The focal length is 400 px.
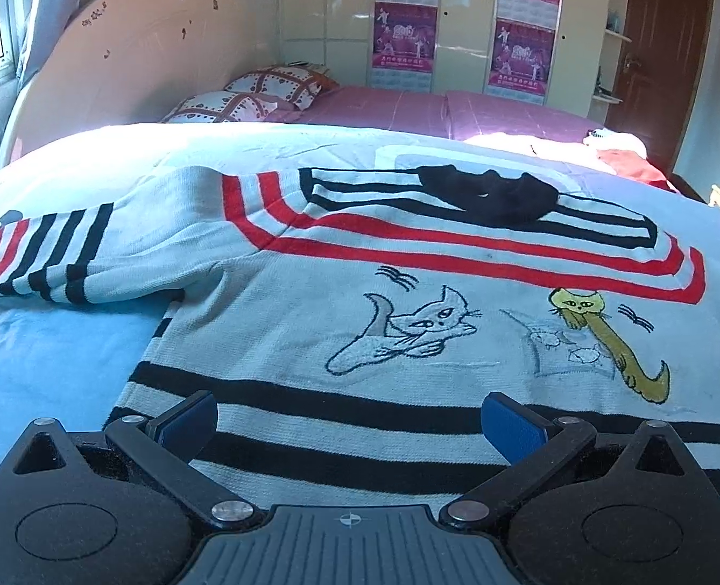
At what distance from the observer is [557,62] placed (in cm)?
207.9

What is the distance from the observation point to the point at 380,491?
0.164 metres

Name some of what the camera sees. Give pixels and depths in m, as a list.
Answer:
- bedspread [28, 357]: 0.205 m

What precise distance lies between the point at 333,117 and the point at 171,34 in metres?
0.733

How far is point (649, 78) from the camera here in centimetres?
229.1

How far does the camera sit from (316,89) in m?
1.660

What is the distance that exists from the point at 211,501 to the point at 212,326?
0.179m

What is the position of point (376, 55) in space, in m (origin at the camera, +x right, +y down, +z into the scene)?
(0.110, -1.518, 2.268)

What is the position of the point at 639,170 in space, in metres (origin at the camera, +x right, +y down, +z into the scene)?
(0.997, -0.438, 1.144)

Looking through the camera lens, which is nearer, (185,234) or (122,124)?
(185,234)

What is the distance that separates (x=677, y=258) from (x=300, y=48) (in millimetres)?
2595

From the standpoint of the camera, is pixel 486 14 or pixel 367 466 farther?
pixel 486 14

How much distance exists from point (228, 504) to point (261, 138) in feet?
1.635

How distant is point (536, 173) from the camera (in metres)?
0.451

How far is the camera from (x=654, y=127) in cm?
253.7

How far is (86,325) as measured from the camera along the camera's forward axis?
232mm

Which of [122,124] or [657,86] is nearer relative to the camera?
[122,124]

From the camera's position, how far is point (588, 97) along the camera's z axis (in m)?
2.189
